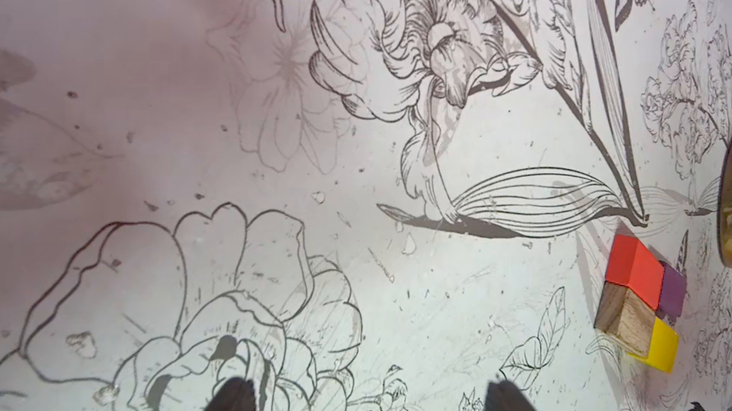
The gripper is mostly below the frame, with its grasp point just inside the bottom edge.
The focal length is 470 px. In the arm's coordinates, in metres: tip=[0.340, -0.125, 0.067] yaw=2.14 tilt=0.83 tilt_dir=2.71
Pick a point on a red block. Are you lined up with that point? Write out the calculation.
Red block: at (633, 265)
Spot straight below the gripper: (240, 317)
Offset right in the picture ~ 0.259 m
Offset up in the picture ~ -0.037 m, after correcting for the viewing angle (in raw pixels, the point is above the landing spot)
Picture right, in the arm's axes = (cos(yaw), sin(yaw)) = (cos(2.14), sin(2.14)) = (-0.539, 0.842)
Picture up, in the arm's axes = (-sin(yaw), cos(yaw)) = (-0.842, -0.539)
Move = offset right * picture right + offset up * picture up = 0.259 * (-0.539, 0.842) + (-0.037) * (-0.842, -0.539) = (-0.108, 0.238) m
New position = tip + move = (0.340, -0.125) + (-0.108, 0.238) = (0.232, 0.113) m
Distance to move = sqrt((-0.108)**2 + 0.238**2) = 0.261 m
Lined up (within 0.02 m)? 0.261 >= 0.02, so no
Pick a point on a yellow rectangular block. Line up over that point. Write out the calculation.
Yellow rectangular block: at (661, 356)
Spot straight below the gripper: (240, 317)
Offset right in the picture ~ 0.319 m
Offset up in the picture ~ -0.113 m
Picture right, in the arm's axes = (cos(yaw), sin(yaw)) = (cos(2.14), sin(2.14)) = (-0.539, 0.842)
Picture up, in the arm's axes = (-sin(yaw), cos(yaw)) = (-0.842, -0.539)
Move = offset right * picture right + offset up * picture up = 0.319 * (-0.539, 0.842) + (-0.113) * (-0.842, -0.539) = (-0.077, 0.330) m
New position = tip + move = (0.340, -0.125) + (-0.077, 0.330) = (0.263, 0.205) m
Distance to move = sqrt((-0.077)**2 + 0.330**2) = 0.339 m
Already lined up (within 0.02 m)? 0.339 >= 0.02, so no
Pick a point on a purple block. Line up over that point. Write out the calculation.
Purple block: at (675, 283)
Spot straight below the gripper: (240, 317)
Offset right in the picture ~ 0.344 m
Offset up in the picture ~ -0.068 m, after correcting for the viewing angle (in raw pixels, the point is above the landing spot)
Picture right, in the arm's axes = (cos(yaw), sin(yaw)) = (cos(2.14), sin(2.14)) = (-0.539, 0.842)
Picture up, in the arm's axes = (-sin(yaw), cos(yaw)) = (-0.842, -0.539)
Move = offset right * picture right + offset up * picture up = 0.344 * (-0.539, 0.842) + (-0.068) * (-0.842, -0.539) = (-0.128, 0.326) m
New position = tip + move = (0.340, -0.125) + (-0.128, 0.326) = (0.212, 0.201) m
Distance to move = sqrt((-0.128)**2 + 0.326**2) = 0.350 m
Already lined up (within 0.02 m)? 0.350 >= 0.02, so no
